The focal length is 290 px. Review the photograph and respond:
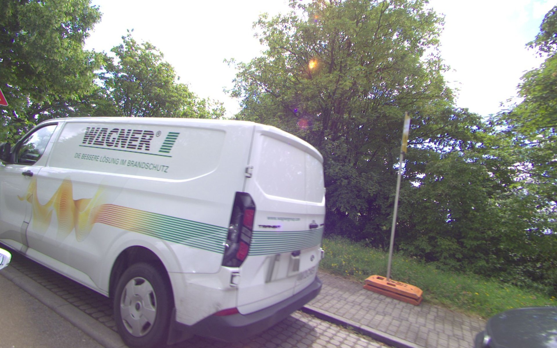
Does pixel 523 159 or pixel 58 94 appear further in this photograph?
pixel 523 159

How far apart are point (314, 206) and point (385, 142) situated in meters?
10.4

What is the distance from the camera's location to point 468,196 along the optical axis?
794 cm

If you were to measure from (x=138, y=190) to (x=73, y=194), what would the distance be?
952 millimetres

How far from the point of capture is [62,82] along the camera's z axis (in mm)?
7640

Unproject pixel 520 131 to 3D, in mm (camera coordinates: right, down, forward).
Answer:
(5940, -1190, 7068)

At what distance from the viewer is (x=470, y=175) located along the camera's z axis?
804cm

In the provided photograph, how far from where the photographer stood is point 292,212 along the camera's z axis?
245 centimetres

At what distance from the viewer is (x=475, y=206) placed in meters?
9.57

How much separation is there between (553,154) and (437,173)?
19.3 ft

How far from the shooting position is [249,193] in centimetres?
210

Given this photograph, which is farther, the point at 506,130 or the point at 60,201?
the point at 506,130

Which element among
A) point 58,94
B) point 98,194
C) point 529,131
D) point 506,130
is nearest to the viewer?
point 98,194

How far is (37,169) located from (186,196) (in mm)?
2441

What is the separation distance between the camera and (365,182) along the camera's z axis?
1072 centimetres

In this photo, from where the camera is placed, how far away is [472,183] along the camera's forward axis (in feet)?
26.3

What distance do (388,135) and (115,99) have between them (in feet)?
78.2

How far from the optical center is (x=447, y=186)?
8188 millimetres

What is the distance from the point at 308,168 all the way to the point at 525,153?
11.6 metres

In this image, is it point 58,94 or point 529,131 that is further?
point 58,94

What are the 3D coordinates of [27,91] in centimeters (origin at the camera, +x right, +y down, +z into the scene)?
(-669, -231, 760)

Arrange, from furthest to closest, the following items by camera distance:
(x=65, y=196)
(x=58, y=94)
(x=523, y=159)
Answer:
1. (x=523, y=159)
2. (x=58, y=94)
3. (x=65, y=196)

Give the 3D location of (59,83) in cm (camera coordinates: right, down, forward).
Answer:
(-588, -252, 764)
